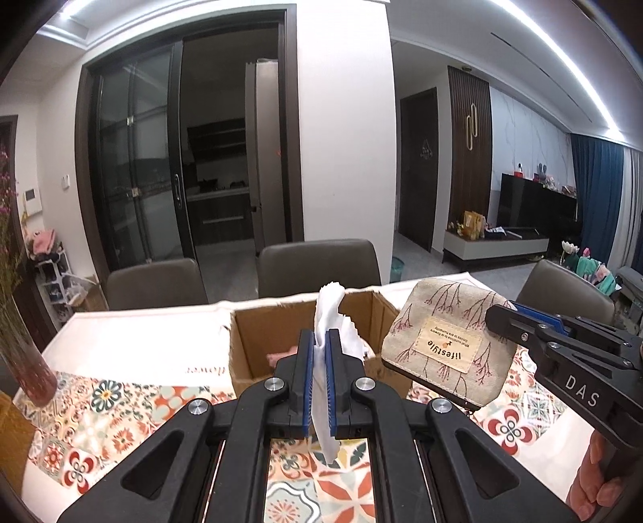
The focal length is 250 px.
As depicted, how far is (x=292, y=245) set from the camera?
75.0 centimetres

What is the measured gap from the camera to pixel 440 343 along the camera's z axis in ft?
0.509

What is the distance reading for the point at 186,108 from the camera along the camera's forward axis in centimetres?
251.7

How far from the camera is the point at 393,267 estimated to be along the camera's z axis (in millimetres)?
1951

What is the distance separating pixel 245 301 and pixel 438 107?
2920 mm

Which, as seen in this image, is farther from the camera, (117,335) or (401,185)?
(401,185)

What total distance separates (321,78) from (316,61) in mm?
122

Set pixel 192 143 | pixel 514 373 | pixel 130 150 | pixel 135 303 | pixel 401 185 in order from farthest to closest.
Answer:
pixel 401 185, pixel 192 143, pixel 130 150, pixel 135 303, pixel 514 373

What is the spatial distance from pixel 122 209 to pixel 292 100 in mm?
1316

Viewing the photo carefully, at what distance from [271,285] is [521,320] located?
672mm

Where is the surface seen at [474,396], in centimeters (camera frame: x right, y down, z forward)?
(10.4, 8.2, 12.7)

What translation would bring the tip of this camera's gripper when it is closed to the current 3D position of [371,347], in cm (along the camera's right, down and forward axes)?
(9.7, 10.0, 29.8)

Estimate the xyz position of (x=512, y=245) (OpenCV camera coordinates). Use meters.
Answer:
(2.294, -0.332, 2.257)

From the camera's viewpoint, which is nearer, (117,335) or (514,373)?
(514,373)

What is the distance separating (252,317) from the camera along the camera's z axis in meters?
0.362

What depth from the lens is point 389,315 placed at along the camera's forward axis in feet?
1.182

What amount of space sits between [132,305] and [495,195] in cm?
347.3

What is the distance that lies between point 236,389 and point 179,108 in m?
1.606

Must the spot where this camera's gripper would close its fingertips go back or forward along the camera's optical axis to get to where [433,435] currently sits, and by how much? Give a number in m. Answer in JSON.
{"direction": "back", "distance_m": 0.079}

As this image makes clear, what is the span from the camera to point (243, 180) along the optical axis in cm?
328.6

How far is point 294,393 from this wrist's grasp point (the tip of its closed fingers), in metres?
0.059

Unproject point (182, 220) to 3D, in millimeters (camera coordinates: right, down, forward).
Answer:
(-859, -337, 1369)

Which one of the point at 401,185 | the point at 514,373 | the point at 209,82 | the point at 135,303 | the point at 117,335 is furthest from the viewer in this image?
the point at 401,185

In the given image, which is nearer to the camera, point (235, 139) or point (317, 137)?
point (317, 137)

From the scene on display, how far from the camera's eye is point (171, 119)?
3.548 feet

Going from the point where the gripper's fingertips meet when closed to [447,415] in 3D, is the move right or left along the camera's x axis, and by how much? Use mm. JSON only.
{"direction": "right", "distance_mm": 37}

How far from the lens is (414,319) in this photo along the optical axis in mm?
176
